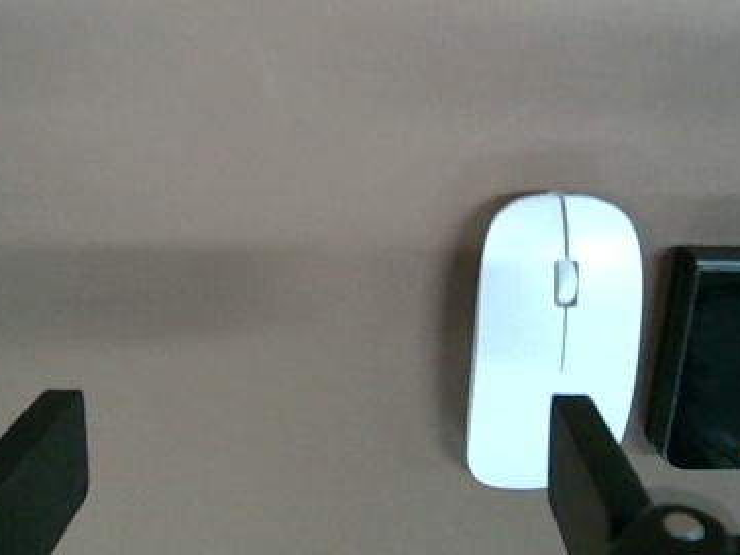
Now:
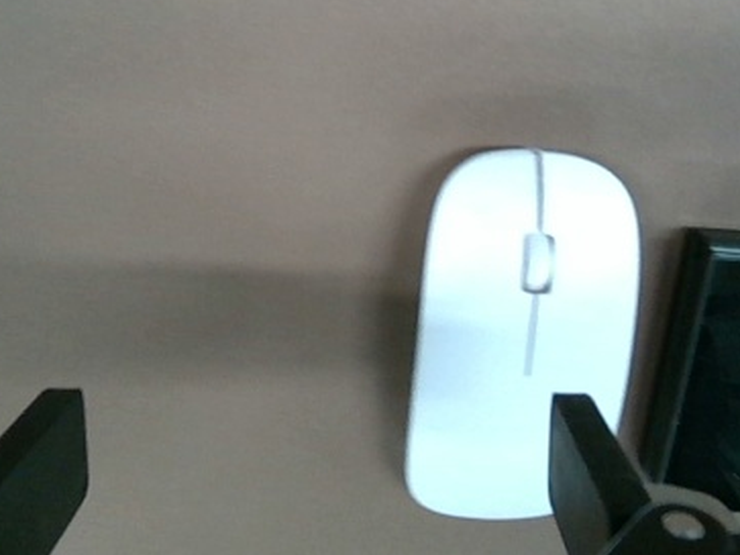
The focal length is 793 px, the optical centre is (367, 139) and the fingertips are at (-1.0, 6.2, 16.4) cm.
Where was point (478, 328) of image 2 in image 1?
[522, 334]
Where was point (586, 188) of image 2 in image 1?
[600, 224]
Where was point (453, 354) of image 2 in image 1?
[503, 355]
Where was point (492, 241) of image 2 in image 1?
[529, 267]
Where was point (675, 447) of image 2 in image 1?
[675, 421]
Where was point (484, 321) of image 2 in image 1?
[526, 329]
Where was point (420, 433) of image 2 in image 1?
[477, 422]
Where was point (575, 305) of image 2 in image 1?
[596, 315]
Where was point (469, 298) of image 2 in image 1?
[514, 312]
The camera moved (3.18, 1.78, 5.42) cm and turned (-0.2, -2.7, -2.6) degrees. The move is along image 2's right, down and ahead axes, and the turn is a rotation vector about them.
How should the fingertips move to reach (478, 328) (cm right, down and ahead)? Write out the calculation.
Match in image 1: (522, 334)
Lens distortion: small
Without the rotation = (522, 334) rotated by (0.2, 2.7, 2.6) degrees = (552, 341)
Disparity in x = 552 - 478 = 74 px
Pixels from centre = 552 - 367 = 185 px
Depth = (focal length × move right - pixels from centre × move ahead) / disparity = (793 × 3.18 - 185 × 5.42) / 74 = (2521.74 - 1002.7) / 74 = 1519.04 / 74 = 20.5 cm
Right of the camera = (x - centre x) × depth / focal length = (478 - 367) × 20.5 / 793 = 2.9 cm
Down from the camera = (y - centre y) × depth / focal length = (328 - 139) × 20.5 / 793 = 4.9 cm
Offset = (right, down, depth) - fingertips = (2.9, 4.9, 20.5) - (-1.0, 6.2, 16.4) = (3.9, -1.3, 4.1) cm
Between the fingers? no
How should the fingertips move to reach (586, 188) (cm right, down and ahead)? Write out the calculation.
Match in image 1: (600, 224)
Lens distortion: small
Without the rotation = (600, 224) rotated by (0.2, 2.7, 2.6) degrees = (637, 234)
Disparity in x = 637 - 586 = 51 px
Pixels from centre = 637 - 367 = 270 px
Depth = (focal length × move right - pixels from centre × move ahead) / disparity = (793 × 3.18 - 270 × 5.42) / 51 = (2521.74 - 1463.4) / 51 = 1058.34 / 51 = 20.8 cm
Right of the camera = (x - centre x) × depth / focal length = (586 - 367) × 20.8 / 793 = 5.7 cm
Down from the camera = (y - centre y) × depth / focal length = (188 - 139) × 20.8 / 793 = 1.3 cm
Offset = (right, down, depth) - fingertips = (5.7, 1.3, 20.8) - (-1.0, 6.2, 16.4) = (6.7, -4.9, 4.4) cm
Between the fingers? no
